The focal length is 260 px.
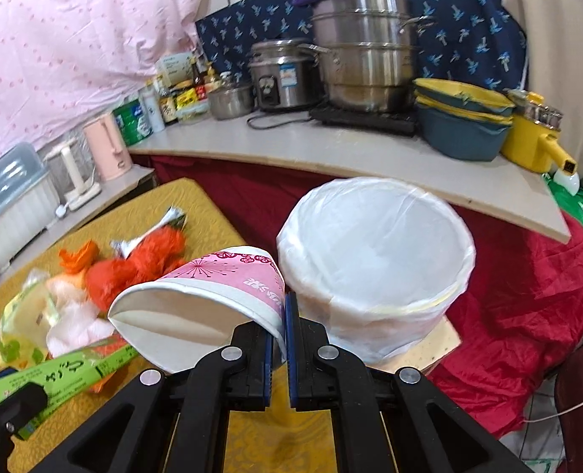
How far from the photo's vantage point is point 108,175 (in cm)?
77.9

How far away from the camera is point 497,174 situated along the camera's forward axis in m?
0.391

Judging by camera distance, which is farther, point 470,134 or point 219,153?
point 219,153

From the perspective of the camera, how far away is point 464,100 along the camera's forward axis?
13.15 inches

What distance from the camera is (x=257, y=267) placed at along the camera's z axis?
0.443ft

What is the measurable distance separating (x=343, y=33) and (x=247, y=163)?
43.1 centimetres

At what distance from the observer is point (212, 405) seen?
5.3cm

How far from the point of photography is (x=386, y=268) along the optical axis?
0.470 m

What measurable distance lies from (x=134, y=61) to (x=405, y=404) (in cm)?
136.1

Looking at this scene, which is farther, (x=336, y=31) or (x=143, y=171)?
(x=143, y=171)

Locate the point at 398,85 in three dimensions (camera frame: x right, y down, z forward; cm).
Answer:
(25.7, -35.6, 50.9)

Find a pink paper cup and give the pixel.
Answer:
(203, 300)

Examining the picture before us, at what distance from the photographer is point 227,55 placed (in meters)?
1.051

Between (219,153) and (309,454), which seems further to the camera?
(219,153)

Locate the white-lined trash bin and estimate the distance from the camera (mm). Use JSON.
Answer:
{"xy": [376, 266], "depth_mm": 478}

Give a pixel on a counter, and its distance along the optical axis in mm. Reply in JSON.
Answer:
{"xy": [363, 161], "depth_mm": 458}

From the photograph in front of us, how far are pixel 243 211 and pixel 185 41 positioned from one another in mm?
1010

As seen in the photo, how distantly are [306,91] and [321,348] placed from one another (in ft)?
2.801

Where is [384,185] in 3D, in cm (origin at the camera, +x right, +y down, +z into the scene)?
(15.3, -8.4, 40.5)

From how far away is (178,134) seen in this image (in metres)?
0.841
